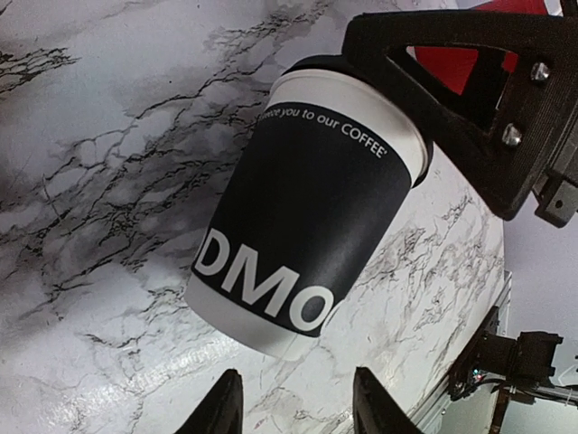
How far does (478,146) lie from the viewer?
81mm

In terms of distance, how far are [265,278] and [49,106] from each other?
12.8 cm

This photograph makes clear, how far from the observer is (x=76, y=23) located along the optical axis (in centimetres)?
10.5

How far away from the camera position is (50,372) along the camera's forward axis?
10.3 centimetres

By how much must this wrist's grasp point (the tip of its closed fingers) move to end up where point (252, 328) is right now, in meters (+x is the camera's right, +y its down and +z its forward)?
(-0.016, -0.015, 0.012)

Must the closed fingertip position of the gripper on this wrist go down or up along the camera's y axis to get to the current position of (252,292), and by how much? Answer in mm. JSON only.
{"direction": "up", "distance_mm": 29}

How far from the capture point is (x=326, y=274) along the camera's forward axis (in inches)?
4.24

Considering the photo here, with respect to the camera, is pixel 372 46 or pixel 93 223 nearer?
pixel 372 46

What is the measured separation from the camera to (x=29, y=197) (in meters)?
0.101

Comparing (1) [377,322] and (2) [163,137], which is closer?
(2) [163,137]

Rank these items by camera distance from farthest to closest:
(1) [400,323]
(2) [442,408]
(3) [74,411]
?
(2) [442,408] > (1) [400,323] > (3) [74,411]

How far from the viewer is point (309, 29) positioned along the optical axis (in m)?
0.194

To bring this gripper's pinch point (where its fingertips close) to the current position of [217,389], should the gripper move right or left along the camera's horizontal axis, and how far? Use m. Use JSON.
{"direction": "left", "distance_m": 0.023}

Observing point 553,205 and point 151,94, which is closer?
point 553,205

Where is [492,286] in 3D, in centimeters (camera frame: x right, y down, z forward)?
(33.9, 10.8, 44.0)

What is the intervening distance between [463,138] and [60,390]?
20.3 cm

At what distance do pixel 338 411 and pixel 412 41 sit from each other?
25.5 centimetres

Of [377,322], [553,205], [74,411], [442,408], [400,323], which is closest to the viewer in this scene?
[553,205]

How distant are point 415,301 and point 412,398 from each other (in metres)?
0.125

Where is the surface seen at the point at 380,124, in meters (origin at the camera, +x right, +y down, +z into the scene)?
(0.032, -0.036, 0.105)

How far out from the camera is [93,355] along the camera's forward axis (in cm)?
11.8

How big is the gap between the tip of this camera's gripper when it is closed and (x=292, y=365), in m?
0.106

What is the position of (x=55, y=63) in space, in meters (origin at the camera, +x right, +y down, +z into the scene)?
(-0.116, -0.077, 0.102)

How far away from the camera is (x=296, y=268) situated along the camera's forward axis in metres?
0.105

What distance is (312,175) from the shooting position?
0.343ft

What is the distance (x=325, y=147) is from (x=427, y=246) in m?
0.227

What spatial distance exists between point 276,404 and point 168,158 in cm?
16.9
